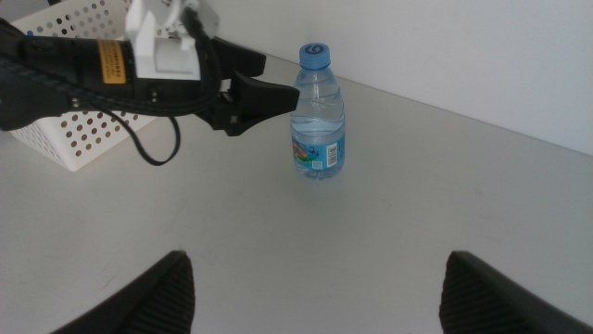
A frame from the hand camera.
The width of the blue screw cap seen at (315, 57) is 0.030 metres.
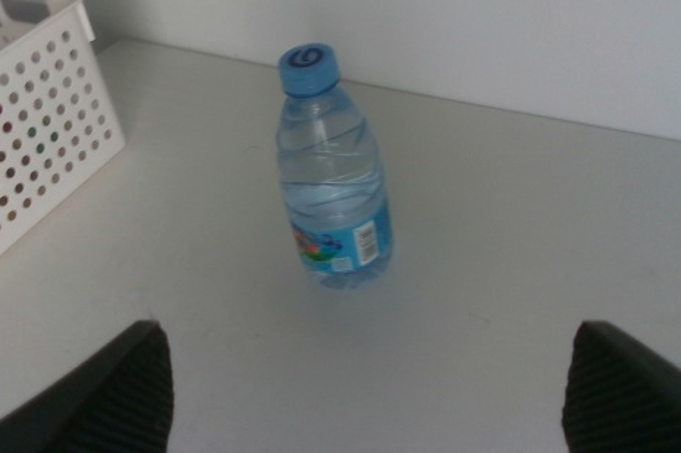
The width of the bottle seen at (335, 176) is 0.061 metres.
